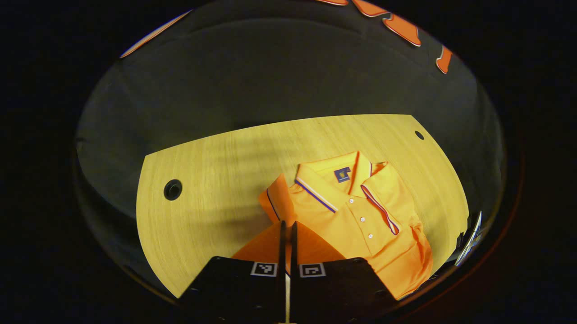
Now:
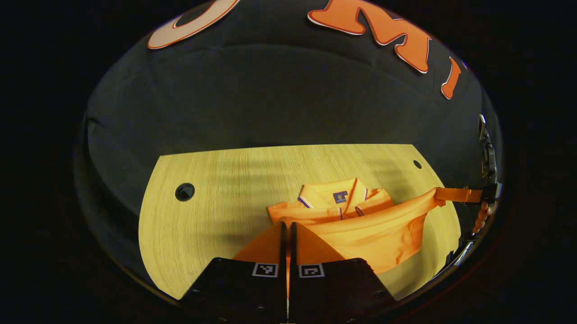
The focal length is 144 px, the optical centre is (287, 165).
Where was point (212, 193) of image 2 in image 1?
[200, 186]
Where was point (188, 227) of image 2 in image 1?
[182, 228]
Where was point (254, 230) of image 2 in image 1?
[250, 222]
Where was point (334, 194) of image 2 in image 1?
[335, 172]
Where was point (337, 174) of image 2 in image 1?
[336, 149]
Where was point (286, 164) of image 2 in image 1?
[278, 142]
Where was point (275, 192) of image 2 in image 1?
[268, 176]
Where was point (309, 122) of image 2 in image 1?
[298, 93]
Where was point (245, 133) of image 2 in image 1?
[226, 114]
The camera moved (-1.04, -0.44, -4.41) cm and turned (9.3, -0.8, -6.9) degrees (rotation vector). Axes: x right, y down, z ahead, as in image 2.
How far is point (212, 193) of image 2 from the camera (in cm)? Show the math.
Match in image 1: (200, 186)
Lens distortion: too large to triangulate
Estimated depth ~ 29.3 cm
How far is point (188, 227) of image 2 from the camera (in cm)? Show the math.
Match in image 1: (182, 228)
Lens distortion: too large to triangulate
Estimated depth ~ 22.1 cm
